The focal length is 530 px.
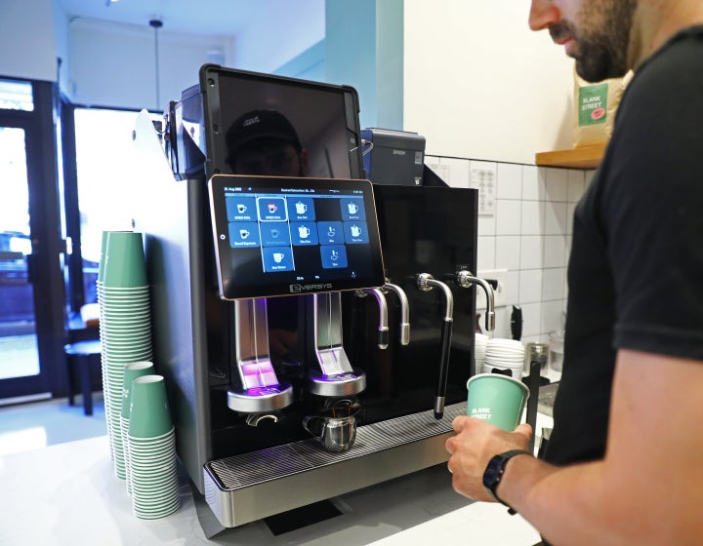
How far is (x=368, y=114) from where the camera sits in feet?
4.62

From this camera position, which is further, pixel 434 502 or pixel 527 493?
pixel 434 502

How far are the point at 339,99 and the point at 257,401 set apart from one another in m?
0.55

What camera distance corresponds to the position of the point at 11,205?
3.45 meters

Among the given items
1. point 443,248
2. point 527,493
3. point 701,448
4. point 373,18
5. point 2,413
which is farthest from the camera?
point 2,413

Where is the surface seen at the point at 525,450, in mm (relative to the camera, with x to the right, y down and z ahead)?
(190, 194, 572)

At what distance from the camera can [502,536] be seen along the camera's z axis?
2.58 ft

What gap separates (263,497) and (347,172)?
1.78 feet

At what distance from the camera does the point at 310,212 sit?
802mm

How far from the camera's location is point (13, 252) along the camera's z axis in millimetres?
3479

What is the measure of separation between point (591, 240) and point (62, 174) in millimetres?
4161

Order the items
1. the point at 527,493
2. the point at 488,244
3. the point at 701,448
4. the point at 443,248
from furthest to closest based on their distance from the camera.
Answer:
1. the point at 488,244
2. the point at 443,248
3. the point at 527,493
4. the point at 701,448

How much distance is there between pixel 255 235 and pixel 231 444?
33 centimetres

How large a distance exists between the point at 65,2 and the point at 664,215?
4.23m

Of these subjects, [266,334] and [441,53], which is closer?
[266,334]

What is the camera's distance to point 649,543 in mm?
360

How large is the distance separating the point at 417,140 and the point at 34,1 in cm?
328

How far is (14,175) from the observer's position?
135 inches

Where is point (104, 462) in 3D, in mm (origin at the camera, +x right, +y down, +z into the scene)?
(-491, 378, 1046)

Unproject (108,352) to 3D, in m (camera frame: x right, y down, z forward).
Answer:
(-0.44, 0.14, 0.95)

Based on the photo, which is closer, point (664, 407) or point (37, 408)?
point (664, 407)

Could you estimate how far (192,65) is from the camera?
443 cm

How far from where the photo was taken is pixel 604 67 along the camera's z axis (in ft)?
1.68
